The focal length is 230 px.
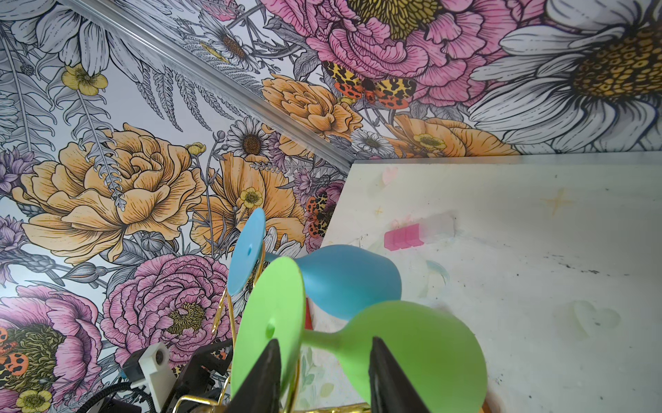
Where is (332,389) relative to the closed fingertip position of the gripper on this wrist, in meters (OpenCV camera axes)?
(0.018, 0.315, 0.429)

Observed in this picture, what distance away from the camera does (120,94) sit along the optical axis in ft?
1.70

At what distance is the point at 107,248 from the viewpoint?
0.56 meters

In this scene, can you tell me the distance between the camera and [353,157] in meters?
0.74

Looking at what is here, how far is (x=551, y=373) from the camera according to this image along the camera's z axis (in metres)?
0.27

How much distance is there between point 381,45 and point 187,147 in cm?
52.0

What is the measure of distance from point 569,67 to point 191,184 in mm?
710

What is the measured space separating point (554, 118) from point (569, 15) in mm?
137

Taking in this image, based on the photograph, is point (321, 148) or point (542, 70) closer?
point (542, 70)

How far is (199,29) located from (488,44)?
490mm

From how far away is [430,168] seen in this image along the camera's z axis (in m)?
0.49

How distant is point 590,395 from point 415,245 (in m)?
0.27

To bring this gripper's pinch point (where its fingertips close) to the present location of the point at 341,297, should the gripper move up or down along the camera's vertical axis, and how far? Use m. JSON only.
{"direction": "down", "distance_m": 0.029}

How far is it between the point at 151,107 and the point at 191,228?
0.946ft

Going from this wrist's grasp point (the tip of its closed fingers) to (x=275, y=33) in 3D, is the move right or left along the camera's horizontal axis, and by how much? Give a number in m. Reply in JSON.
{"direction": "left", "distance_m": 0.079}

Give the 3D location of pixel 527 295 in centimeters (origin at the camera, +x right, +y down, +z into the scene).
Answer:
(26.5, 9.7, 30.2)

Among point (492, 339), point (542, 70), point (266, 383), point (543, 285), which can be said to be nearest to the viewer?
point (266, 383)

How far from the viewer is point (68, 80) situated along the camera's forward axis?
0.48m

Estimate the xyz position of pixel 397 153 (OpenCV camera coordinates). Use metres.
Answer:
(0.184, -0.147, 0.585)

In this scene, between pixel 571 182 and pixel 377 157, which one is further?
pixel 377 157

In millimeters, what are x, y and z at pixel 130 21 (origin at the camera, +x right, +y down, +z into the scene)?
(-409, -385, 490)

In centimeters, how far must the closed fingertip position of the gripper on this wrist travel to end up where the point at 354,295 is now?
15.4

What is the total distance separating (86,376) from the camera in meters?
0.58

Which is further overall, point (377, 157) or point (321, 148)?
point (321, 148)

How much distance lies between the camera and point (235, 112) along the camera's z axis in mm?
632

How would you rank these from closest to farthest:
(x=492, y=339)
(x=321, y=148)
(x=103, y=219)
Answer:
(x=492, y=339), (x=103, y=219), (x=321, y=148)

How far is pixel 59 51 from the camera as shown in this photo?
466 mm
